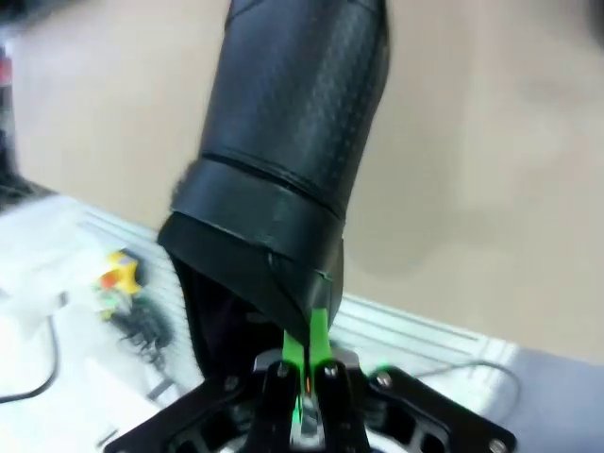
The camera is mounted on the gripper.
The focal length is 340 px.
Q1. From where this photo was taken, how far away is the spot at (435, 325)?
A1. 46.4 centimetres

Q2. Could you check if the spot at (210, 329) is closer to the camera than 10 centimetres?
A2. no

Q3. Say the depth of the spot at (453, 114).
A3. 24.2 centimetres

